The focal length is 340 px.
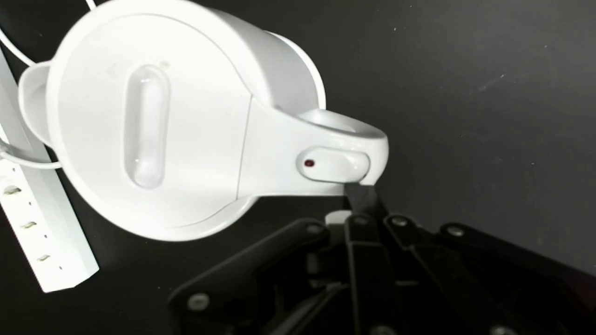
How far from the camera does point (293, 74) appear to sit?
22.5 cm

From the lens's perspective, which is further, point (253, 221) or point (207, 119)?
point (253, 221)

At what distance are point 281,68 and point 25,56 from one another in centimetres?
34.6

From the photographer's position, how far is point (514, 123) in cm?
30.0

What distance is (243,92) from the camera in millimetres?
154

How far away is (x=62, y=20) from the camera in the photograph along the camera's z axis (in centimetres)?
35.9

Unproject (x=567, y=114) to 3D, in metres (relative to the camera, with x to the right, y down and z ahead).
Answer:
(0.228, -0.047, 0.290)

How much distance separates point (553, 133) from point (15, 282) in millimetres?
659

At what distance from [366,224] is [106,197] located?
0.140 m

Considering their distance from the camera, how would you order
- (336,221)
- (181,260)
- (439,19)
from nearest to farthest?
(336,221)
(439,19)
(181,260)

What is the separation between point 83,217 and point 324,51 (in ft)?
1.144

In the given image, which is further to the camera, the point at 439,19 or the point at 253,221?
the point at 253,221

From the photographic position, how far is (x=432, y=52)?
0.298 meters

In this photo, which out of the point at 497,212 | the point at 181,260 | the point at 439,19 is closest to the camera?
the point at 439,19

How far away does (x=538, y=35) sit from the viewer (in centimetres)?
28.0

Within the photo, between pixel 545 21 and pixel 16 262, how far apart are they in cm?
65.4

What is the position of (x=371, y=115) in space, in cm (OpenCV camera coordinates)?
(6.7, -5.0, 32.0)

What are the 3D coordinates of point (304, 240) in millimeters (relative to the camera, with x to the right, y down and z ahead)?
(2, 24, 113)

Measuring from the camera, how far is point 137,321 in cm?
44.3

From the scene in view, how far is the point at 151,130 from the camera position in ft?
0.548

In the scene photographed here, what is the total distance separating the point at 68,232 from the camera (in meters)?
0.411

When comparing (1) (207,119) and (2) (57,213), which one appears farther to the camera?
(2) (57,213)

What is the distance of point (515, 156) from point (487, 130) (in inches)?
1.36
